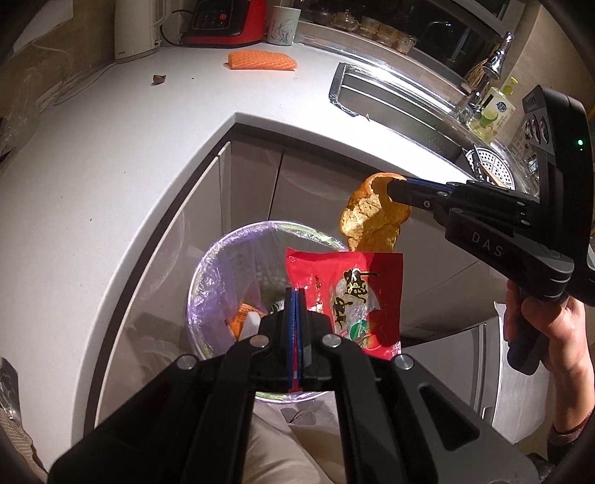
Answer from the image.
Prompt: Which object, point x=185, y=214 or the bin at x=208, y=283, has more distance to the camera?
Response: bin at x=208, y=283

Prompt: Which object, point x=444, y=273 or the red snack wrapper at x=357, y=294, has more distance to the camera?
Response: point x=444, y=273

Prompt: Which object, point x=377, y=188 or point x=373, y=109, has more distance to the camera?
Response: point x=373, y=109

Prompt: Which object, point x=454, y=146 or point x=353, y=163, has more distance to the camera?
Response: point x=454, y=146

